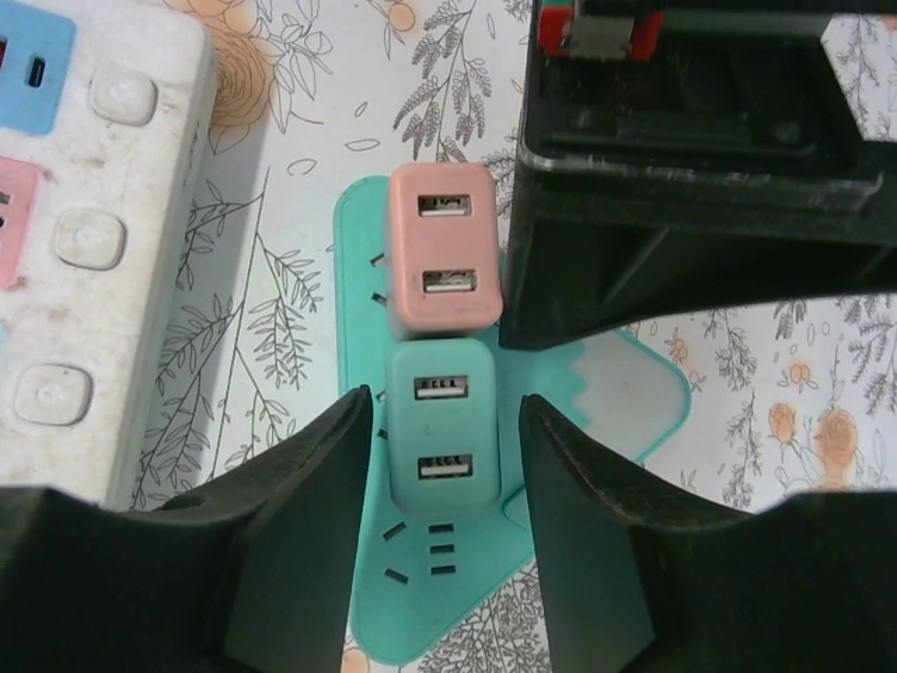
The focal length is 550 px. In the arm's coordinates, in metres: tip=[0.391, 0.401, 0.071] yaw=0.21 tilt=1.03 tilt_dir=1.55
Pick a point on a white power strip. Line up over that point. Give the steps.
White power strip: pixel (86, 237)
Spot straight below the gripper: (444, 405)
Gap right in the image ≈ -0.093 m
Gap up in the image ≈ 0.044 m
Image right, in the arm's axes = (cos(yaw), sin(yaw)) = (cos(0.21), sin(0.21)) = (0.978, 0.208)
Image up, in the arm's axes = (-sin(yaw), cos(yaw)) = (-0.208, 0.978)
Move = gap right × image right + gap up × image up = -0.093 × (0.978, 0.208) + 0.044 × (-0.208, 0.978) = (-0.100, 0.024) m
New position = tip + move = (0.391, 0.401) + (-0.100, 0.024) = (0.291, 0.425) m
Distance to move = √((-0.100)² + 0.024²) = 0.103 m
Already lined up (within 0.02 m)? 0.103 ≥ 0.02, so no
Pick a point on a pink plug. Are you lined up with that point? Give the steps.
Pink plug: pixel (442, 253)
Spot straight below the gripper: (444, 405)
Gap right in the image ≈ -0.010 m
Gap up in the image ≈ 0.036 m
Image right, in the arm's axes = (cos(yaw), sin(yaw)) = (cos(0.21), sin(0.21)) = (0.978, 0.208)
Image up, in the arm's axes = (-sin(yaw), cos(yaw)) = (-0.208, 0.978)
Move = gap right × image right + gap up × image up = -0.010 × (0.978, 0.208) + 0.036 × (-0.208, 0.978) = (-0.017, 0.033) m
New position = tip + move = (0.391, 0.401) + (-0.017, 0.033) = (0.374, 0.434) m
Distance to move = √((-0.017)² + 0.033²) = 0.037 m
Lined up (within 0.02 m)? 0.037 ≥ 0.02, so no
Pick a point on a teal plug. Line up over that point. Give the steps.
Teal plug: pixel (442, 426)
Spot straight below the gripper: (444, 405)
Gap right in the image ≈ -0.009 m
Gap up in the image ≈ -0.004 m
Image right, in the arm's axes = (cos(yaw), sin(yaw)) = (cos(0.21), sin(0.21)) = (0.978, 0.208)
Image up, in the arm's axes = (-sin(yaw), cos(yaw)) = (-0.208, 0.978)
Move = gap right × image right + gap up × image up = -0.009 × (0.978, 0.208) + (-0.004) × (-0.208, 0.978) = (-0.008, -0.006) m
New position = tip + move = (0.391, 0.401) + (-0.008, -0.006) = (0.383, 0.395) m
Distance to move = √((-0.008)² + (-0.006)²) = 0.010 m
Already lined up (within 0.02 m)? 0.010 < 0.02, so yes
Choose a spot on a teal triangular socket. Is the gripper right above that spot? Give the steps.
Teal triangular socket: pixel (426, 589)
Spot straight below the gripper: (444, 405)
Gap right in the image ≈ 0.004 m
Gap up in the image ≈ -0.055 m
Image right, in the arm's axes = (cos(yaw), sin(yaw)) = (cos(0.21), sin(0.21)) = (0.978, 0.208)
Image up, in the arm's axes = (-sin(yaw), cos(yaw)) = (-0.208, 0.978)
Move = gap right × image right + gap up × image up = 0.004 × (0.978, 0.208) + (-0.055) × (-0.208, 0.978) = (0.015, -0.053) m
New position = tip + move = (0.391, 0.401) + (0.015, -0.053) = (0.406, 0.348) m
Distance to move = √(0.015² + (-0.053)²) = 0.055 m
Lined up (within 0.02 m)? 0.055 ≥ 0.02, so no
